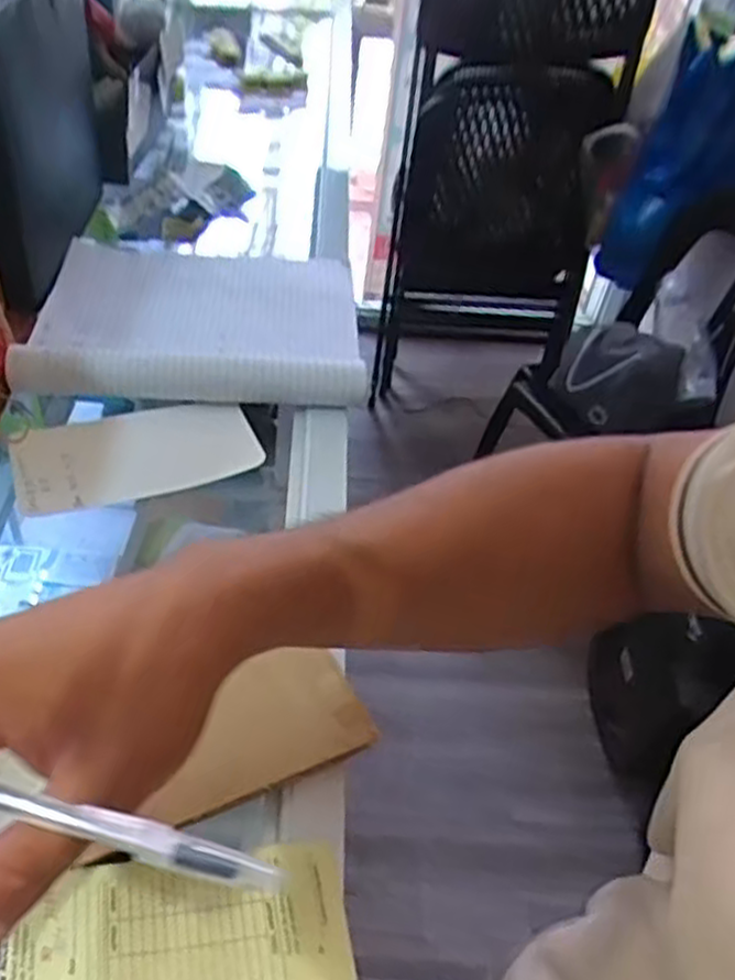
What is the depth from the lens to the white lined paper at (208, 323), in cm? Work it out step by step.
Edge pixels: (9, 351), (366, 367)
True size across the line of sight ≈ 28.0 cm
Size in pixels = √((366 - 9)² + (367 - 351)²) = 357 px
Focal length ≈ 810 px
Depth = focal length × true size / size in pixels = 810 × 28.0 / 357 = 63.5 cm
